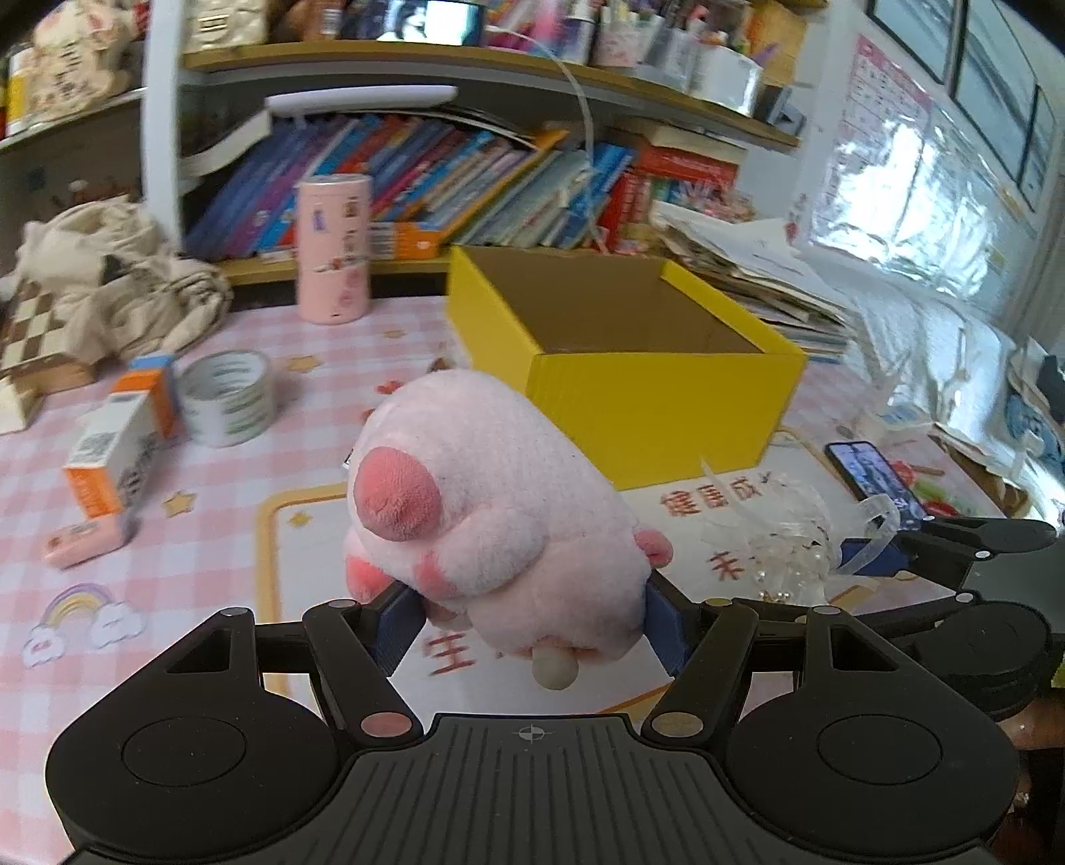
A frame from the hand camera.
Q1. need width of the pink plush pig @ <493, 506>
A rough figure will do.
A1. 83 millimeters

Q2. How far apart, point to point, are the pink plush pig @ <493, 506> and the pink canister @ <333, 250>? A rough figure will do.
A2. 461 millimeters

Q3. Which one is closer to the lens, the pink plush pig @ <493, 506> or the pink canister @ <333, 250>, in this image?
A3. The pink plush pig

